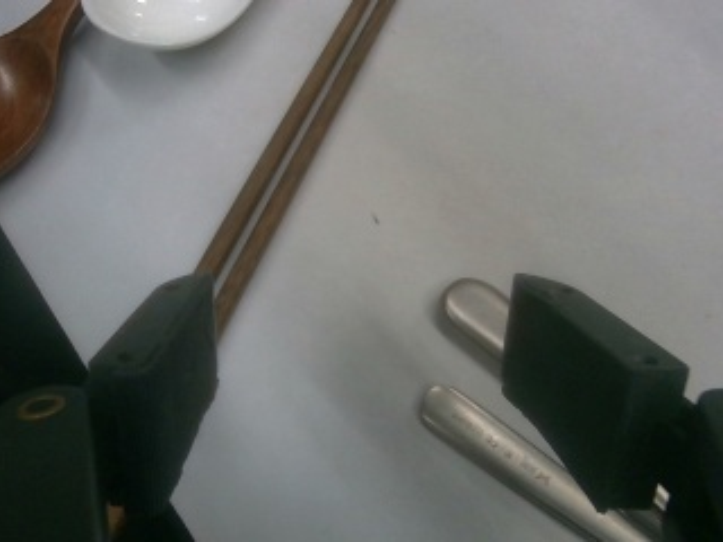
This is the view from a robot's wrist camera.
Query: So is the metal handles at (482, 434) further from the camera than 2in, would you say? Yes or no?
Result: yes
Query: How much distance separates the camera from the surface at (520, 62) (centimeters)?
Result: The surface at (520, 62) sits about 17cm away.
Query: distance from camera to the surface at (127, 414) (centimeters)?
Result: It's roughly 6cm from the lens.
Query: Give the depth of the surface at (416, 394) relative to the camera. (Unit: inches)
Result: 6in from the camera.
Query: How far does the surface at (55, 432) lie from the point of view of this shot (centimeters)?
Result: I'd say 6cm.
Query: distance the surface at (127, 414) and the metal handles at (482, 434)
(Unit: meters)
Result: About 0.10m apart.
